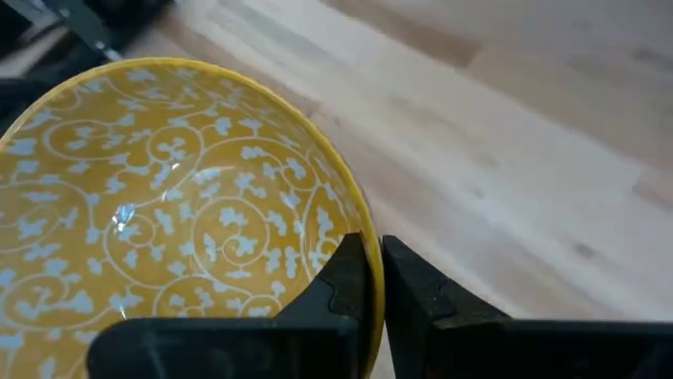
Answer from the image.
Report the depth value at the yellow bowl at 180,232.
134 millimetres
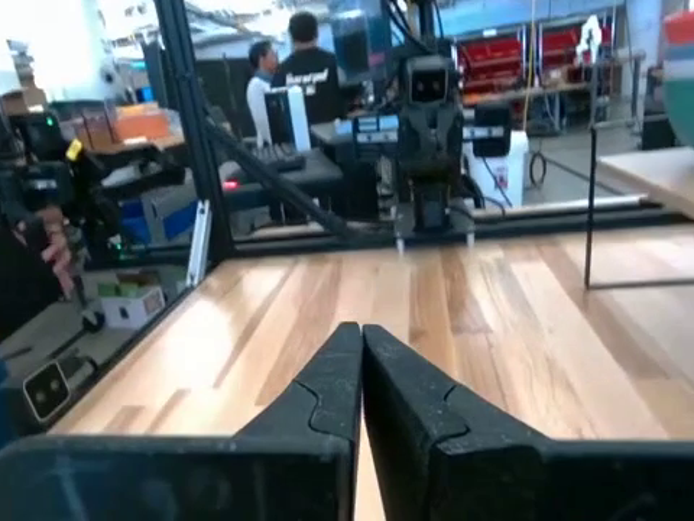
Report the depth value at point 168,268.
832 millimetres
